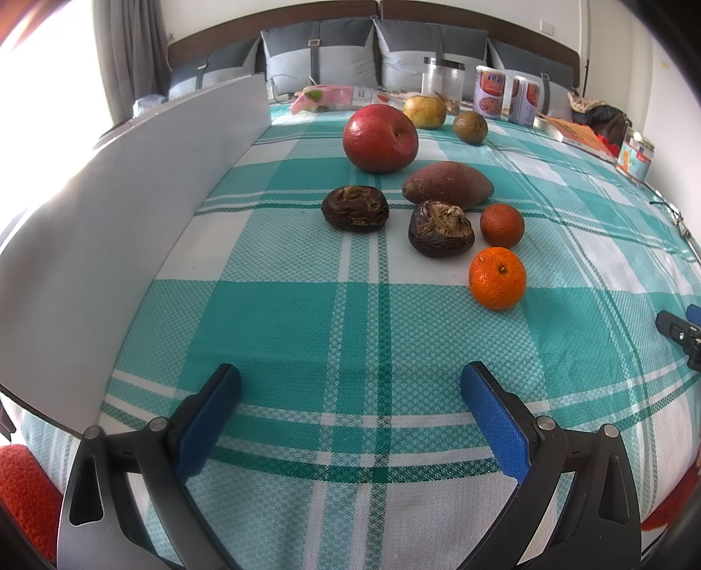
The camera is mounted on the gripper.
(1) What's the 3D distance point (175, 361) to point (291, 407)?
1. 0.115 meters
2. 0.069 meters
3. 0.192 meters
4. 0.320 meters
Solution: 2
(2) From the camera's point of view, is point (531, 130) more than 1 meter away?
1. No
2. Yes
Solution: 1
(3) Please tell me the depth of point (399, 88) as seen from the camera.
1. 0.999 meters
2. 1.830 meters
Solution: 1
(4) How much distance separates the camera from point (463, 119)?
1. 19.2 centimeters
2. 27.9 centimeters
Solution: 2
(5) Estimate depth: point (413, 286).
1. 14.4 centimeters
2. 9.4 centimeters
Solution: 1
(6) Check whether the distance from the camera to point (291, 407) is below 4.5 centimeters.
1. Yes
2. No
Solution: 2
